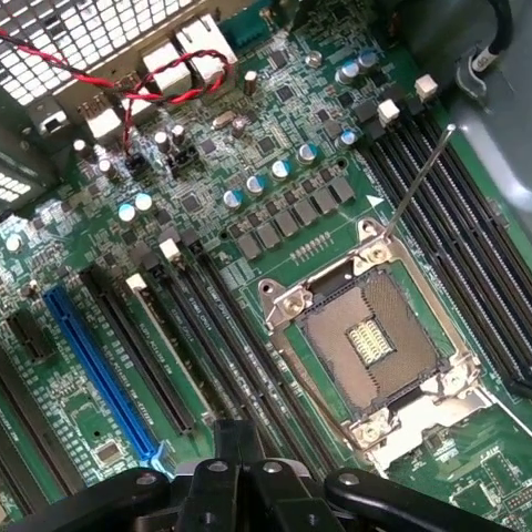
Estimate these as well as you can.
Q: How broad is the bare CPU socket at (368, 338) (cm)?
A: 4.9 centimeters
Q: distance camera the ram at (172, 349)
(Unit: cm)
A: 20.4 centimeters
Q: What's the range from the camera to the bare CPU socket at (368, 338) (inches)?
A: 8.2 inches
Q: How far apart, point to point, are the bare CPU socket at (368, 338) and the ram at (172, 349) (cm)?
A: 9.4 centimeters
